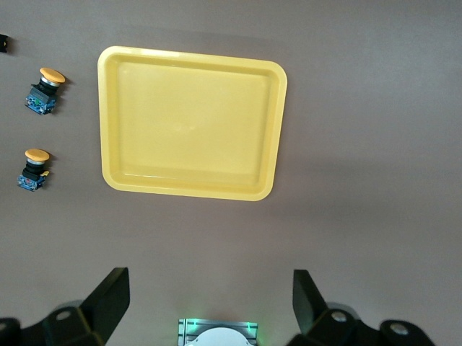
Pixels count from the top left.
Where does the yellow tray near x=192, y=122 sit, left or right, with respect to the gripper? From what I can see, left.
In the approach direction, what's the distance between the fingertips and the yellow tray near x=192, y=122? 0.393 m forward.
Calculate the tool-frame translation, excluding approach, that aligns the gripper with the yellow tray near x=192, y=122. The gripper should go 0.064 m left and 0.114 m up.
